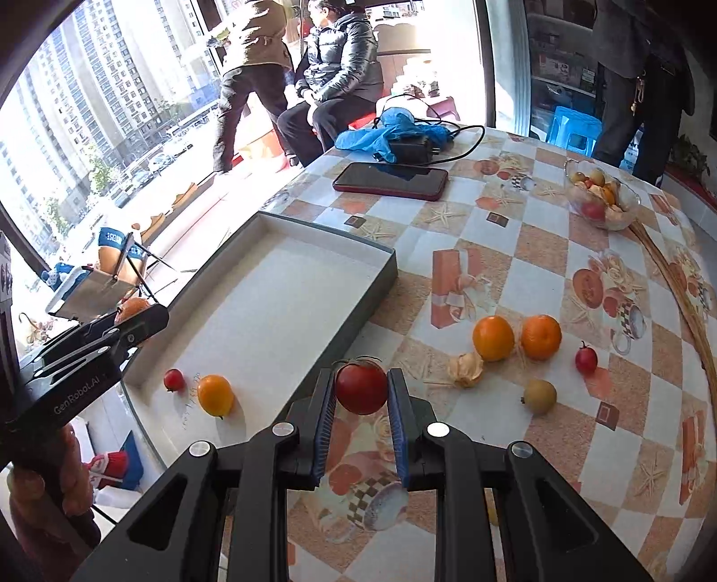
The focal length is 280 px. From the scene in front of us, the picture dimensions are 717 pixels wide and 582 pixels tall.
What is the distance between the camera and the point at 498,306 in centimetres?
22.4

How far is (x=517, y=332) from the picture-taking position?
0.207m

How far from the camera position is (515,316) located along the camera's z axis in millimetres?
215

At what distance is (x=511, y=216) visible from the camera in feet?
0.930

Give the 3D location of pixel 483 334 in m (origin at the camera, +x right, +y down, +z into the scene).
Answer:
(0.089, 0.022, 0.188)

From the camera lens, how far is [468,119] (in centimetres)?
111.0

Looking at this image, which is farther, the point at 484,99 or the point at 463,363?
the point at 484,99

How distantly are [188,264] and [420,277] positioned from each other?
1.459 metres

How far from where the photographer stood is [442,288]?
24.7 centimetres

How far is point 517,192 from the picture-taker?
308mm

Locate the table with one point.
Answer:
(516, 269)

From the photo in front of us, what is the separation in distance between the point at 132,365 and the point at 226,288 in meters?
0.157

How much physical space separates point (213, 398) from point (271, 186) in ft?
5.252

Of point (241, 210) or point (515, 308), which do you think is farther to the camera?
point (241, 210)

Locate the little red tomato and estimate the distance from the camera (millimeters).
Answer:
[361,387], 114 millimeters

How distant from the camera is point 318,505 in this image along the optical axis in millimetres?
162

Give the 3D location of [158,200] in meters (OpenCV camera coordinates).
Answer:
(-1.424, -0.728, 1.460)

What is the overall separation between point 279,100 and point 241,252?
136.5 cm

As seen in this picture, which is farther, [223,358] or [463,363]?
[223,358]
